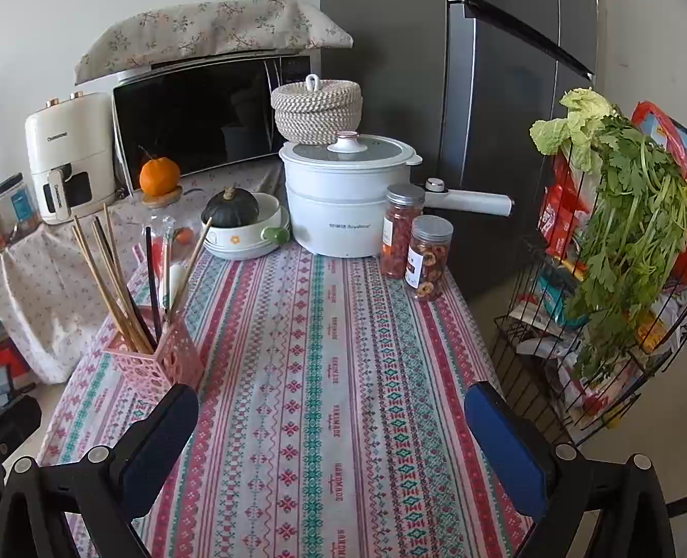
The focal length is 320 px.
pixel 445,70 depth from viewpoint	53.2 centimetres.
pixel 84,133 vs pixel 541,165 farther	Pixel 541,165.
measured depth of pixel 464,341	40.8 centimetres.
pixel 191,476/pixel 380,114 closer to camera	Pixel 191,476.
